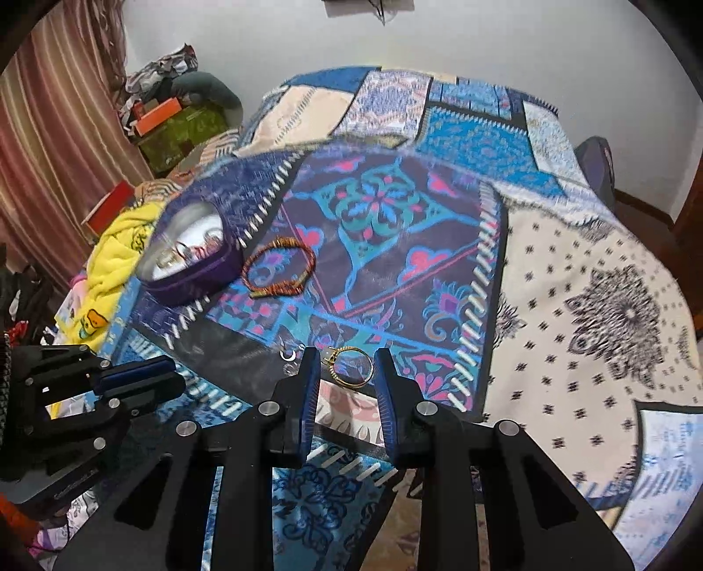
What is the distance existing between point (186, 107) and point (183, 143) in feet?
1.235

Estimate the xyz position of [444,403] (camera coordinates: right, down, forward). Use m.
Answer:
(0.057, 0.064, 0.137)

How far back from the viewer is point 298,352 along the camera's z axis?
168mm

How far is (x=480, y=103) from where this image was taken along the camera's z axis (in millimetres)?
435

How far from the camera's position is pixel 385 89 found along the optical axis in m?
0.512

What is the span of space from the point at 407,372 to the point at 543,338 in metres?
0.097

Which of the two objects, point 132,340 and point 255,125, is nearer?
point 132,340

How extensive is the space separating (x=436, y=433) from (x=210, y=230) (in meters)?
0.225

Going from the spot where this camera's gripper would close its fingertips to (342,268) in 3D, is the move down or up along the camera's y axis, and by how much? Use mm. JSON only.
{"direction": "up", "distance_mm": 53}

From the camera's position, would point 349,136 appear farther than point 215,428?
Yes

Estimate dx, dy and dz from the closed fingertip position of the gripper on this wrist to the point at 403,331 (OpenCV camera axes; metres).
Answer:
(0.038, -0.010, 0.040)

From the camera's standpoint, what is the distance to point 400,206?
0.201 metres

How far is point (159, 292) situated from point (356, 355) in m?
0.165

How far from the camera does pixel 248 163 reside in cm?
27.9

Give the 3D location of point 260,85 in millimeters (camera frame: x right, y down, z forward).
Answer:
(-480, -1198, 1195)

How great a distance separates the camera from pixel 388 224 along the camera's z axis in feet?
0.647

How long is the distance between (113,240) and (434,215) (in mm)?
580

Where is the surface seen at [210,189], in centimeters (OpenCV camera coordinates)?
(-15.6, -11.9, 27.6)

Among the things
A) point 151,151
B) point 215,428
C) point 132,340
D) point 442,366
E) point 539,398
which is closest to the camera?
point 215,428

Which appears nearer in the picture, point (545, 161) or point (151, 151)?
point (545, 161)

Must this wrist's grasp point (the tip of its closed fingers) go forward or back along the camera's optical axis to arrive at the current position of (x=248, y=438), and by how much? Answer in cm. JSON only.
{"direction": "back", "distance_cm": 6.6}

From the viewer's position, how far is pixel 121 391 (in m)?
0.103

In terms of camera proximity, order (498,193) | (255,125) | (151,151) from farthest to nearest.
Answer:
(151,151), (255,125), (498,193)

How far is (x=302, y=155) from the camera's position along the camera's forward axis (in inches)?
10.54

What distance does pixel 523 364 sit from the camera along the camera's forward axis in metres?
0.136

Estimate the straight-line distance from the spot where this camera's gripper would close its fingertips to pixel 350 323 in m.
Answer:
0.050
